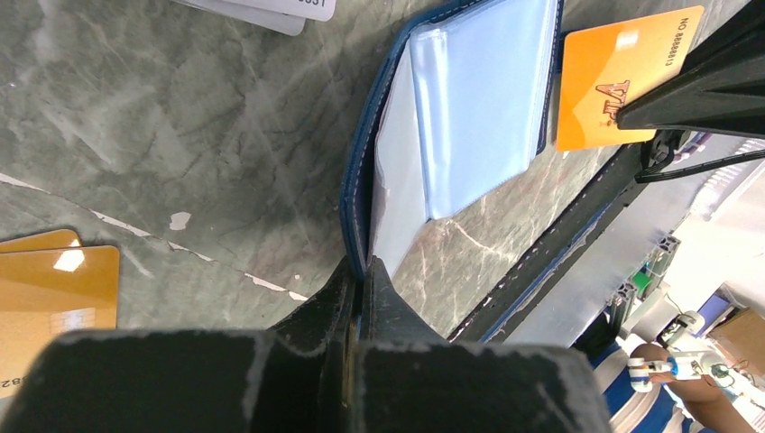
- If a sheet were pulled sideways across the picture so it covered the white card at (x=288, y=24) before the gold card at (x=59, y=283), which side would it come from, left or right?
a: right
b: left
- a
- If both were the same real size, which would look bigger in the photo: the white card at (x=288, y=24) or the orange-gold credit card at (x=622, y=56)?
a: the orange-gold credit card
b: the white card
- b
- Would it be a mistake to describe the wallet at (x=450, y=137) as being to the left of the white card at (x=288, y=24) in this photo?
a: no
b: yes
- b
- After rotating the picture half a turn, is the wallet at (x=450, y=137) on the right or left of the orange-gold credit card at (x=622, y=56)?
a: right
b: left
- a
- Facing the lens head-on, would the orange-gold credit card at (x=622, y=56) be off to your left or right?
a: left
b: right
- a
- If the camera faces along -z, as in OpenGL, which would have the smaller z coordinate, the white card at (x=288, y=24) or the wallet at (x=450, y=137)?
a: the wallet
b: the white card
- a
